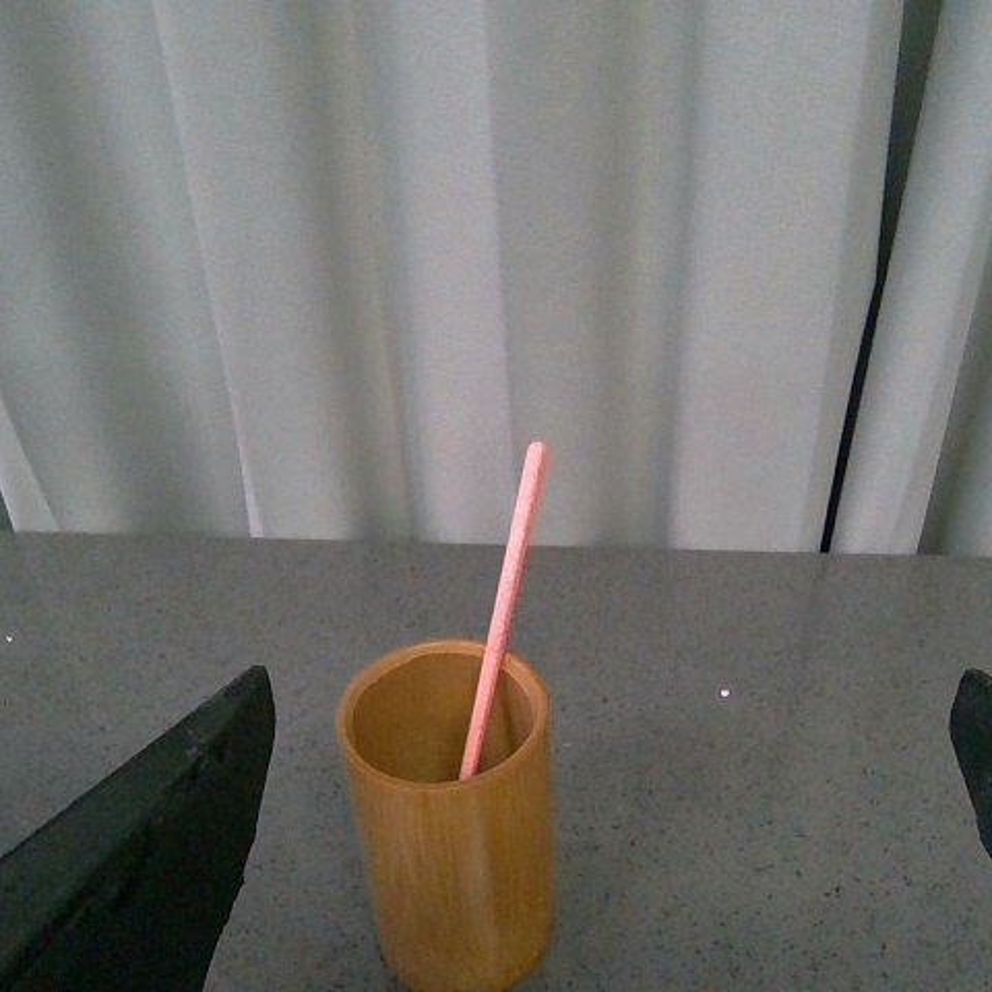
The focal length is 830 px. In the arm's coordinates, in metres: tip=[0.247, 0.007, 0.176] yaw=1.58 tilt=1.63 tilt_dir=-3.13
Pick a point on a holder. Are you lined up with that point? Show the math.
Holder: at (451, 848)
Going straight down, the gripper lands: below the picture
Gap right in the picture ~ -0.042 m
Gap up in the picture ~ 0.127 m
Picture right, in the arm's axes = (cos(yaw), sin(yaw)) = (cos(1.58), sin(1.58)) = (-0.009, 1.000)
Picture up, in the arm's axes = (-sin(yaw), cos(yaw)) = (-1.000, -0.009)
Move = gap right * picture right + gap up * picture up = -0.042 * (-0.009, 1.000) + 0.127 * (-1.000, -0.009) = (-0.127, -0.043) m
Target = tip + move = (0.247, 0.007) + (-0.127, -0.043) = (0.120, -0.036) m
Length of the move = sqrt((-0.127)**2 + (-0.043)**2) = 0.134 m
Lined up (within 0.02 m)? 0.134 >= 0.02, so no
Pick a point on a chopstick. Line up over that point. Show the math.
Chopstick: at (505, 600)
Going straight down, the gripper lands: below the picture
Gap right in the picture ~ -0.022 m
Gap up in the picture ~ 0.200 m
Picture right, in the arm's axes = (cos(yaw), sin(yaw)) = (cos(1.58), sin(1.58)) = (-0.009, 1.000)
Picture up, in the arm's axes = (-sin(yaw), cos(yaw)) = (-1.000, -0.009)
Move = gap right * picture right + gap up * picture up = -0.022 * (-0.009, 1.000) + 0.200 * (-1.000, -0.009) = (-0.200, -0.024) m
Target = tip + move = (0.247, 0.007) + (-0.200, -0.024) = (0.047, -0.017) m
Length of the move = sqrt((-0.200)**2 + (-0.024)**2) = 0.201 m
Lined up already (within 0.02 m)? 0.201 >= 0.02, so no
